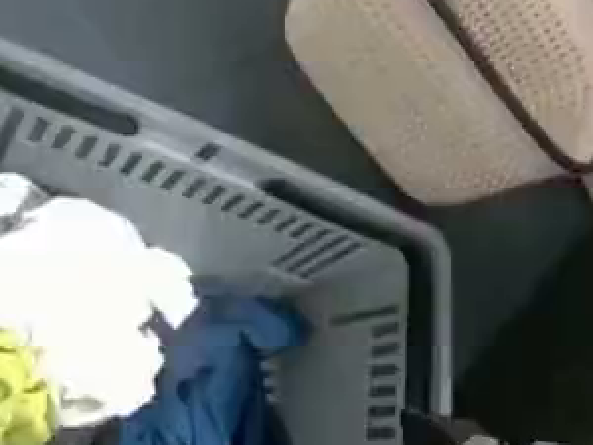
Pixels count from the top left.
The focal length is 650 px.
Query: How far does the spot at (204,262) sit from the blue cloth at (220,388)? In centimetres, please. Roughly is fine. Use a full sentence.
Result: The actual distance between the blue cloth at (220,388) and the spot at (204,262) is close to 11 cm.
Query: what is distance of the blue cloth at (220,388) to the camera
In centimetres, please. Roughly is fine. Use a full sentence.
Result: The photo places the blue cloth at (220,388) at a depth of 53 cm.
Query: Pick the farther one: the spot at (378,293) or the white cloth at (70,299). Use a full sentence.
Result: From the camera's viewpoint, the farther of the spot at (378,293) and the white cloth at (70,299) is the spot at (378,293).
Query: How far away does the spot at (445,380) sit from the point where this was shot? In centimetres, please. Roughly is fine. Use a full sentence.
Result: In this image, the depth of the spot at (445,380) is roughly 47 cm.
